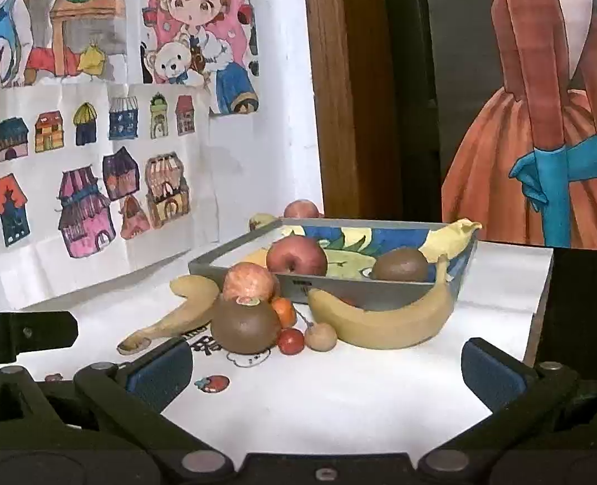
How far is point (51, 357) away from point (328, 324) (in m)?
0.309

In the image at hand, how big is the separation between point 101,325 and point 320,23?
0.643m

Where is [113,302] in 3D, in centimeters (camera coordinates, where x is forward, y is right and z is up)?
(52.7, -25.3, -8.2)

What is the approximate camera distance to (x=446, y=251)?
23.34 inches

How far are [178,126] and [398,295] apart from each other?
16.31 inches

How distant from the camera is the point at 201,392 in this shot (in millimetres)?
333

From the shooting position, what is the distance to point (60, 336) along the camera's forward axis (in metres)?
0.182

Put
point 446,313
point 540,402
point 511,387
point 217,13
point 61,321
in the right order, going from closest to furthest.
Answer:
point 540,402, point 511,387, point 61,321, point 446,313, point 217,13

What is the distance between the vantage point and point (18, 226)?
1.370 feet

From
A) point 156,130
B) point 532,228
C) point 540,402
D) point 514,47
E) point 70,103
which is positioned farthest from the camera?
point 532,228

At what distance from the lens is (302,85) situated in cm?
78.4

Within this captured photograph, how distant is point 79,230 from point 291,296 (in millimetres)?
285

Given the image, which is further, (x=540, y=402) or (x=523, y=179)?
(x=523, y=179)

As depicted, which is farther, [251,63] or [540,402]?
[251,63]

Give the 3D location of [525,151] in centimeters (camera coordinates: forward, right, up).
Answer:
(77.7, 47.9, 19.4)

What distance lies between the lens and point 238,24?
2.211 ft

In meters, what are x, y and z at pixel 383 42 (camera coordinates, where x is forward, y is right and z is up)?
(0.829, 0.182, 0.442)

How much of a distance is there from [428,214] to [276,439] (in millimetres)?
773

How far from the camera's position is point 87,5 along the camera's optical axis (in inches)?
17.36

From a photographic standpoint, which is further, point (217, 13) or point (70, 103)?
point (217, 13)

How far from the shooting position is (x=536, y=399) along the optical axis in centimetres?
6.9

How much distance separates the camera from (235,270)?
43.9cm

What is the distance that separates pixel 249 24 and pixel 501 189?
0.623 metres
